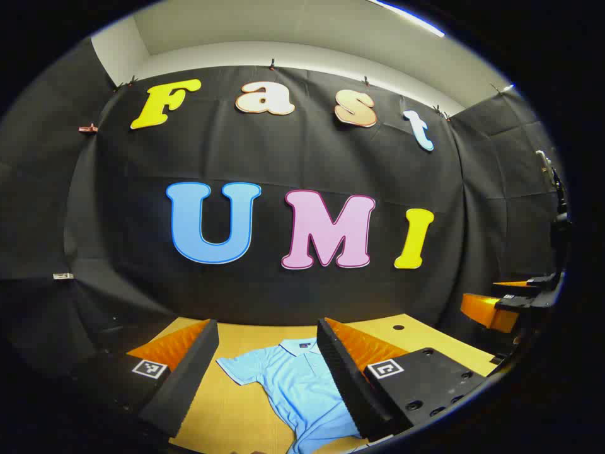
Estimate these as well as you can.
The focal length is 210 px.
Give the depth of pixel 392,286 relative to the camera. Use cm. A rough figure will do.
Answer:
about 77 cm
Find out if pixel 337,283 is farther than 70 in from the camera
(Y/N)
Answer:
N
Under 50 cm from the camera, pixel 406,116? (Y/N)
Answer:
N
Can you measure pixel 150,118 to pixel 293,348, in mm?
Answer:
about 1192 mm
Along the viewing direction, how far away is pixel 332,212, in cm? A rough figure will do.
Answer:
about 72 cm
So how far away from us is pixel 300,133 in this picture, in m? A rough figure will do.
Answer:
about 0.71 m
